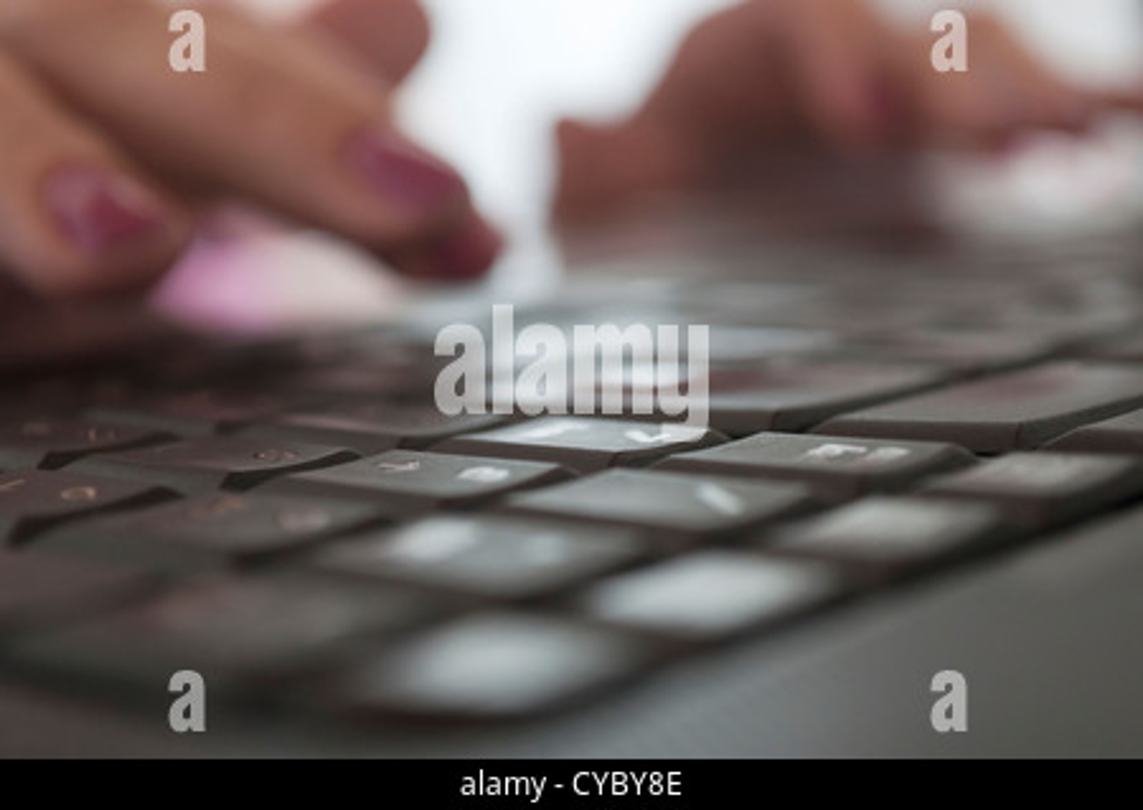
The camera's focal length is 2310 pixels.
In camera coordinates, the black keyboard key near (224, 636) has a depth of 129 mm.
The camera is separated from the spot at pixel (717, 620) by 128 mm.
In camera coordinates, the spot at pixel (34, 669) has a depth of 128 mm.
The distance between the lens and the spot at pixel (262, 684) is 124 mm.
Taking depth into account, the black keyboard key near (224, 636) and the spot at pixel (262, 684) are 6 mm apart.
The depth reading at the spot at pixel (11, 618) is 133 mm.
